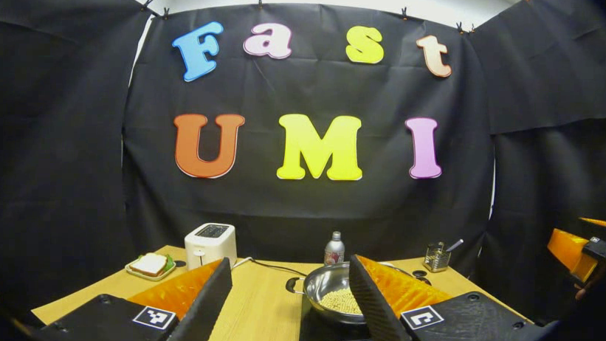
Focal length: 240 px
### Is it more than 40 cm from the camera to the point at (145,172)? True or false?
true

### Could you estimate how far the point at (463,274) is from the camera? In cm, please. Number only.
84.2

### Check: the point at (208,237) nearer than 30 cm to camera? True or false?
false

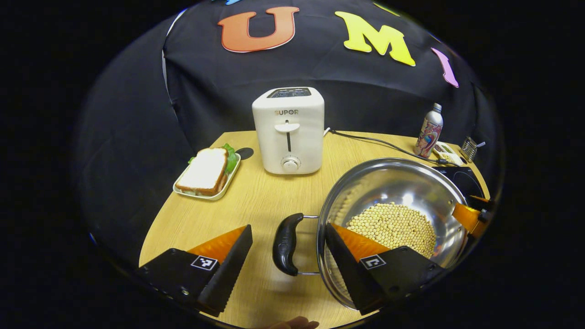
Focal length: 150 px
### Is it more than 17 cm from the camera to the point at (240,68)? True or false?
true

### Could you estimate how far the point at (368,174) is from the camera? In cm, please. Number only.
18.9

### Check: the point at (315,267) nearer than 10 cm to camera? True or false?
false

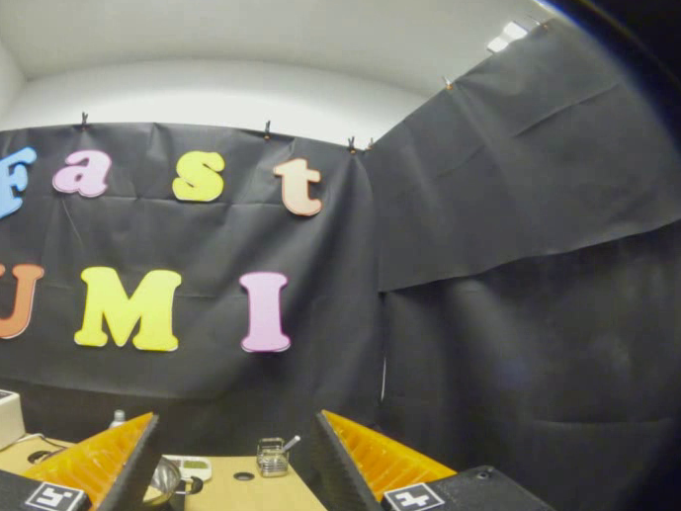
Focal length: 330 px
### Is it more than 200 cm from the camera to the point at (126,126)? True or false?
false

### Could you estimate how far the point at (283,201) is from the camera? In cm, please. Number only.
123.1

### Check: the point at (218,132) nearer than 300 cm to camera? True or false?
true

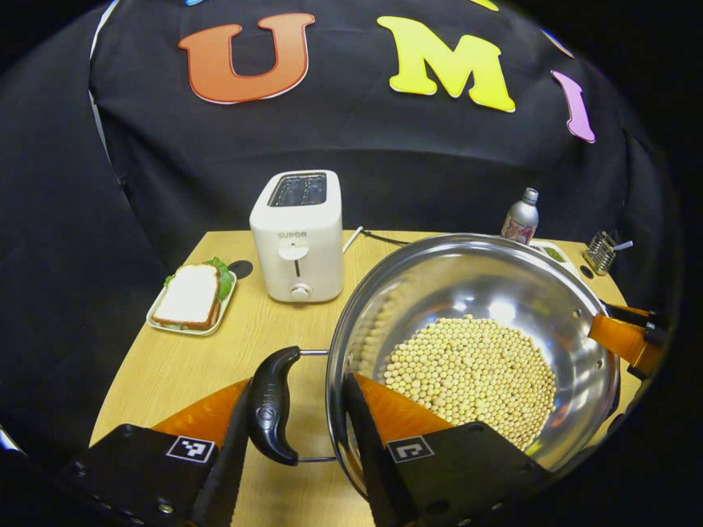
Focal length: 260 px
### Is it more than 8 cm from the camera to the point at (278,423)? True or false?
true

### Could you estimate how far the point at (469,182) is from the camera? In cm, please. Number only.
59.3

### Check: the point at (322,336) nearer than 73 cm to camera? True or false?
true

